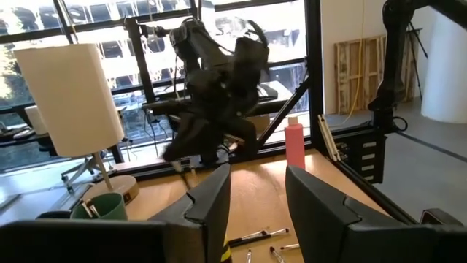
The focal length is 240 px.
How big is the white cylinder near column 62, row 72 along its longest side? Reply in plain English.
The longest measurement of the white cylinder near column 62, row 72 is around 9.5 inches.
what depth is the white cylinder near column 62, row 72 at
Reply in plain English.
Looking through the camera, the white cylinder near column 62, row 72 is about 19.8 inches away.
How far does the camera sit from the teal cup? Reply in plain English.
Along the camera's viewing axis, the teal cup is 15.7 inches out.
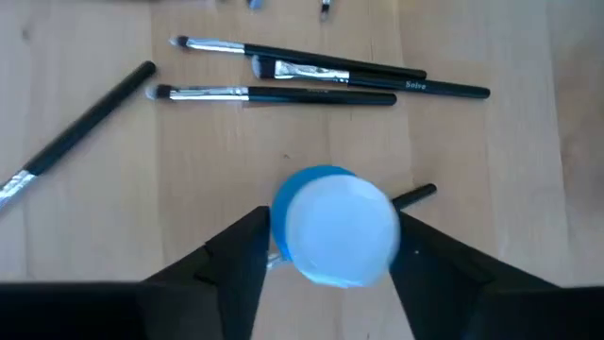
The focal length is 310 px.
what depth is the white cap at
Reply in plain English.
Looking through the camera, the white cap is about 3.1 inches away.
How far does the camera sit from the brush near column 271, row 69? Reply in plain English.
Along the camera's viewing axis, the brush near column 271, row 69 is 6.6 inches out.
